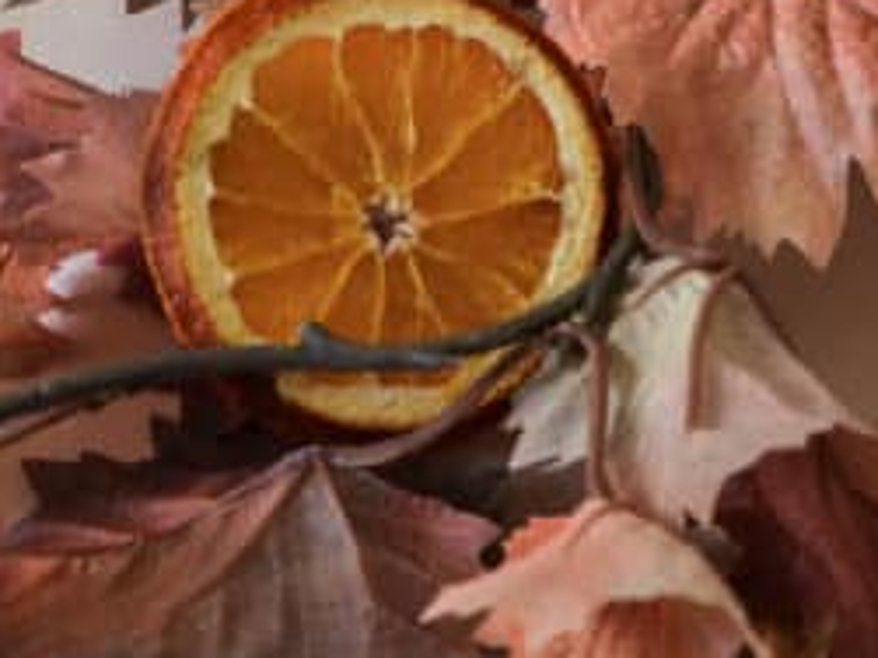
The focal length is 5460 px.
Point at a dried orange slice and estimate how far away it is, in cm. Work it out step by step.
Pixel: (372, 180)
Edge pixels: (145, 166), (606, 197)
Size in the image = sqrt((606 - 145)^2 + (197 - 166)^2) = 462 px
True size ≈ 6.1 cm
Depth = focal length * true size / size in the image = 5460 * 6.1 / 462 = 72.1 cm
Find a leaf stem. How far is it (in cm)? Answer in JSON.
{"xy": [229, 365], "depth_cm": 69.6}
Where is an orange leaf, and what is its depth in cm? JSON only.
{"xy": [848, 5], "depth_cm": 69.9}
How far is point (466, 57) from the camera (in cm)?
71.8
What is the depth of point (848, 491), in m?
0.683
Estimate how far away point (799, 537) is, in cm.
68.3
